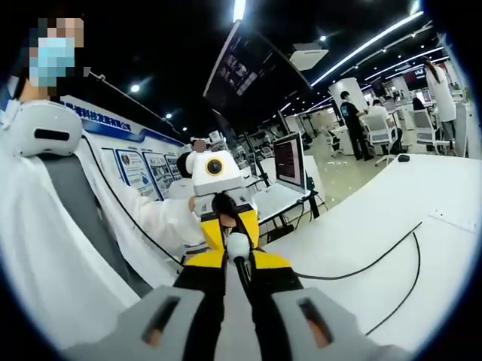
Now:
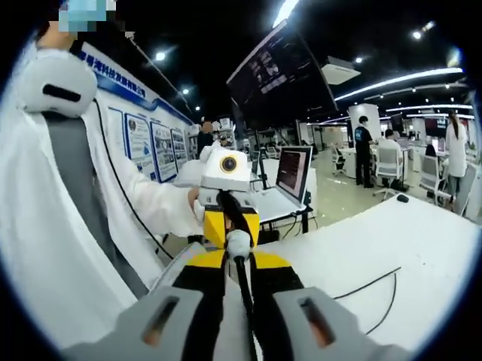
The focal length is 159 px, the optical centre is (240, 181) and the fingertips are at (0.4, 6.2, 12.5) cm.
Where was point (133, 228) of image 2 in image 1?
[146, 249]
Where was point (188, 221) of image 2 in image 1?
[195, 229]
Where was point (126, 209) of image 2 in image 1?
[135, 232]
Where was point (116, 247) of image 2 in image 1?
[129, 266]
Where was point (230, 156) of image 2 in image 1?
[214, 158]
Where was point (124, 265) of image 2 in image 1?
[140, 283]
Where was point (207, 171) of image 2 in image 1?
[196, 179]
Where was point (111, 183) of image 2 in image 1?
[115, 208]
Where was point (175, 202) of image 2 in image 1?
[179, 214]
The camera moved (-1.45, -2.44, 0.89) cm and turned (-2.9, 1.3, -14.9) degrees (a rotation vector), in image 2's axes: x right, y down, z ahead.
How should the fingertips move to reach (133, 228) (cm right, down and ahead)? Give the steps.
Same point in image 1: (146, 249)
Lens distortion: too large to triangulate
Depth by eye ~ 23.8 cm
Right of the camera ~ -20.0 cm
Down from the camera ~ 8.7 cm
Offset = (right, down, depth) - fingertips = (-20.0, 8.7, 23.8) - (0.4, 6.2, 12.5) = (-20.4, 2.5, 11.3) cm
Would the fingertips close on that exact spot? no
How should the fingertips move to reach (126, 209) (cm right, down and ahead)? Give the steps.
Same point in image 1: (135, 232)
Lens distortion: too large to triangulate
Depth by eye ~ 24.1 cm
Right of the camera ~ -21.8 cm
Down from the camera ~ 5.3 cm
Offset = (right, down, depth) - fingertips = (-21.8, 5.3, 24.1) - (0.4, 6.2, 12.5) = (-22.2, -0.9, 11.6) cm
Would the fingertips close on that exact spot? no
